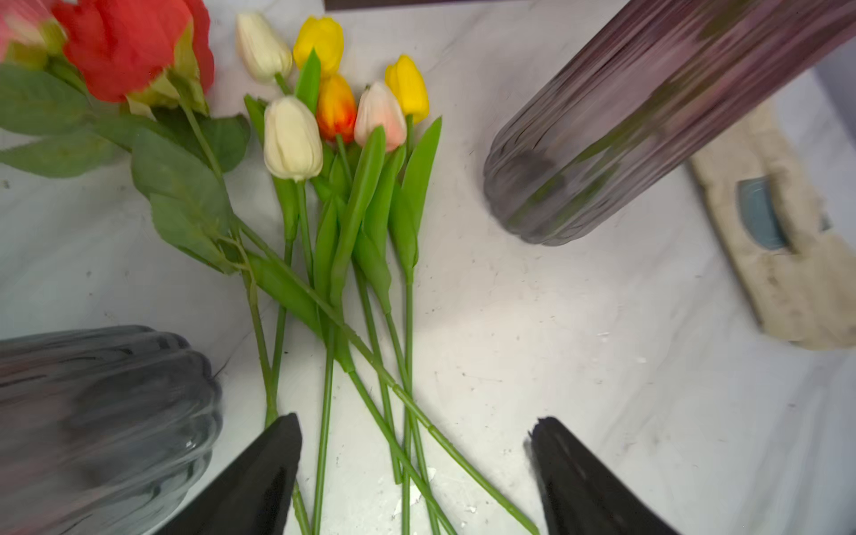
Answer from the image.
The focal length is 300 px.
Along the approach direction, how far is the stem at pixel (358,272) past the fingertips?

about 0.132 meters

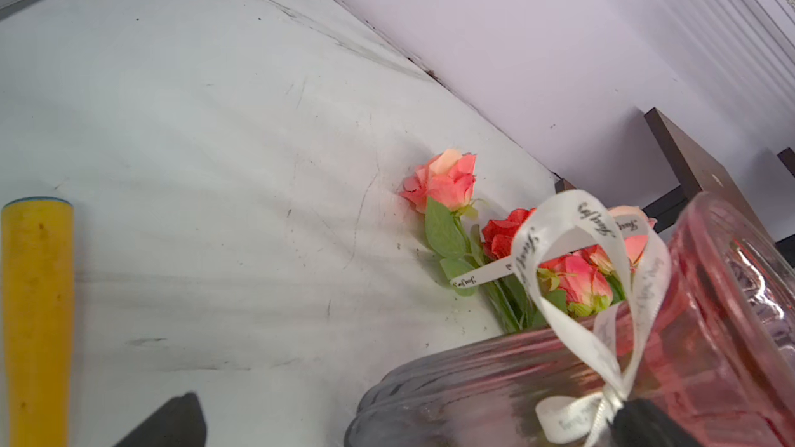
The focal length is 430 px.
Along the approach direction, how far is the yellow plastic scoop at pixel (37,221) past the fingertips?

about 0.096 meters

